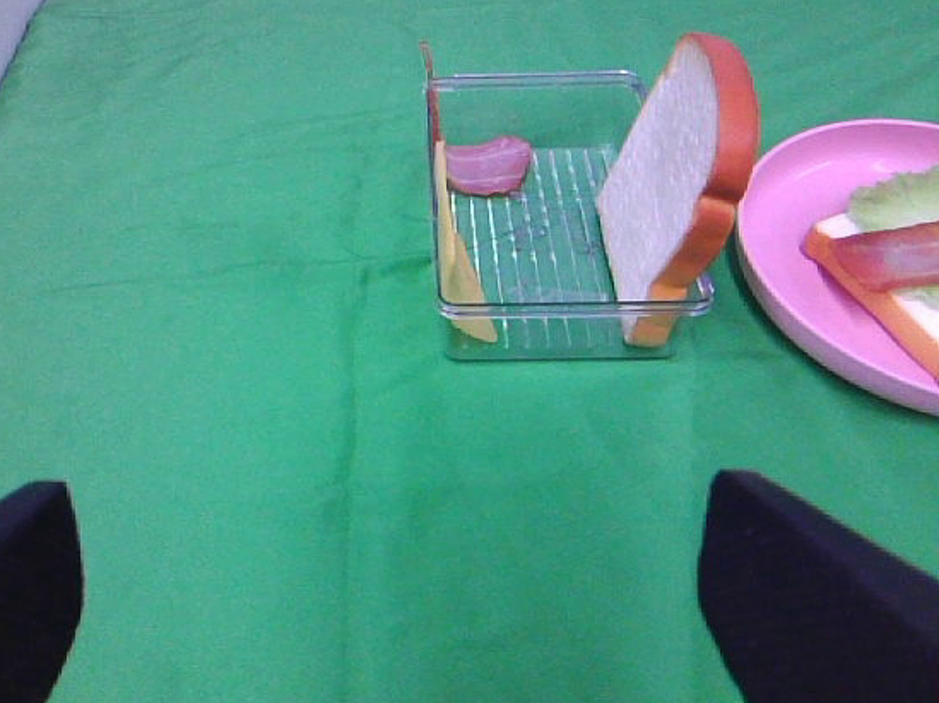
Dragging a cursor across the photo from the right edge to the left edge, which would it pass first, the bread slice at 678,178 or the bacon strip at 898,257? the bacon strip
To separate the bacon strip at 898,257 from the bread slice at 678,178 by inserting the gripper between them, on which side of the bacon strip at 898,257 does it enter in the image, left or right? left
